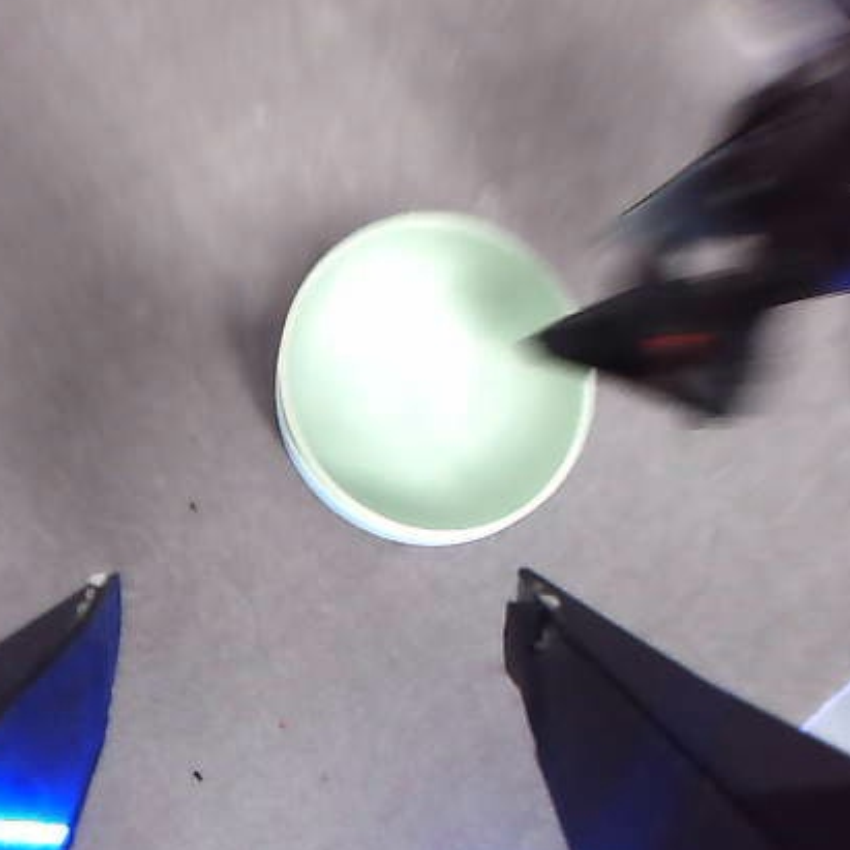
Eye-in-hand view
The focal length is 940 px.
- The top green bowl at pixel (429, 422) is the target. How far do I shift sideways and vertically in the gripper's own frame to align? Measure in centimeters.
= right by 5.6; down by 9.6
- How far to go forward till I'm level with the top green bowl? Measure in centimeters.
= 32.3
